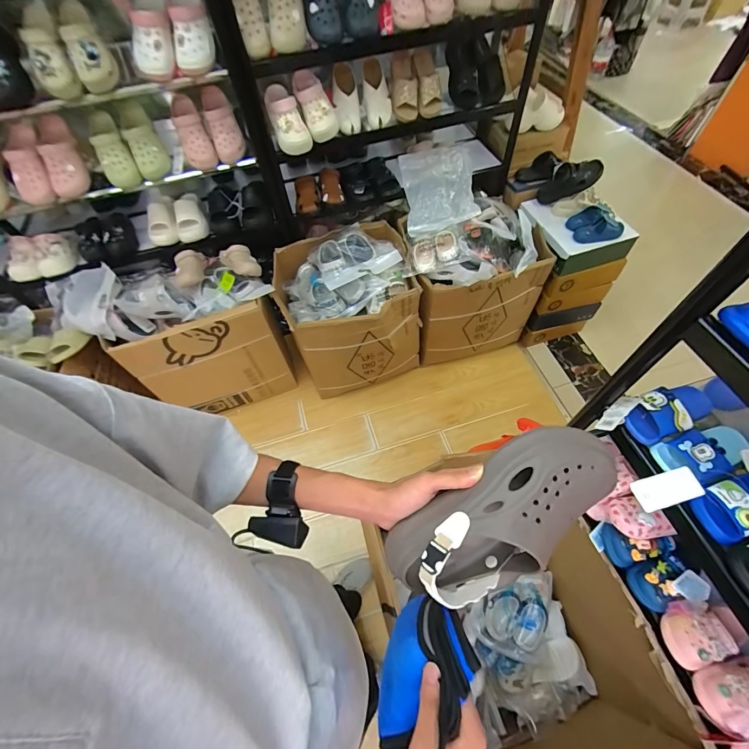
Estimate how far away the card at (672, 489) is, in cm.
59.5
